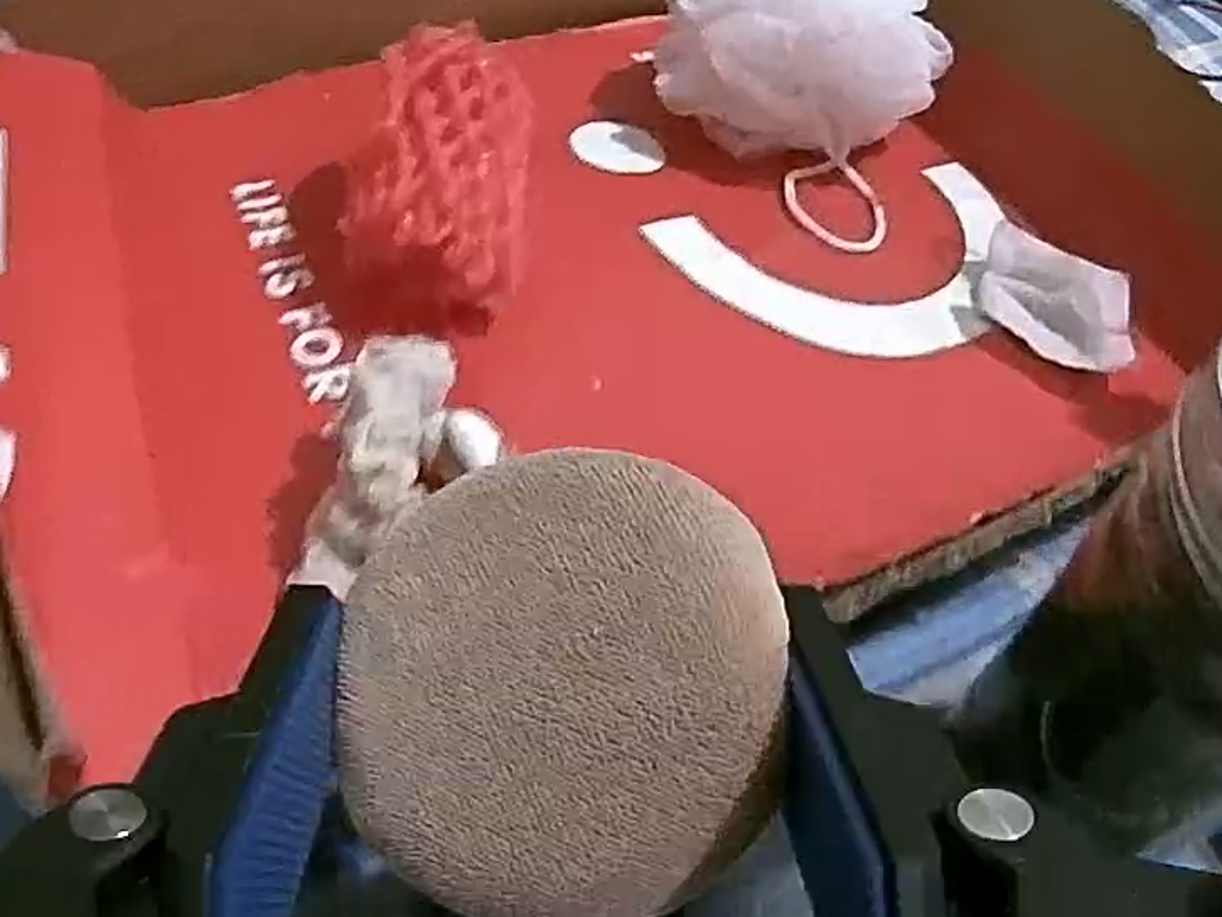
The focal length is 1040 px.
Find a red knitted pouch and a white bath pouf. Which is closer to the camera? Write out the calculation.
Red knitted pouch: at (445, 184), depth ~ 25.0 cm
White bath pouf: at (799, 41), depth ~ 30.1 cm
Depths: 25.0 < 30.1
Closer to the camera: red knitted pouch
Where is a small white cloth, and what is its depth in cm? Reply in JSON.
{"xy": [1052, 294], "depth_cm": 28.4}
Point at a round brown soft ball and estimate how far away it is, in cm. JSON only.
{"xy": [563, 698], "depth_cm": 10.1}
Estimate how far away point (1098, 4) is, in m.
0.304
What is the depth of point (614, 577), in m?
0.107
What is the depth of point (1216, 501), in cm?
10.9
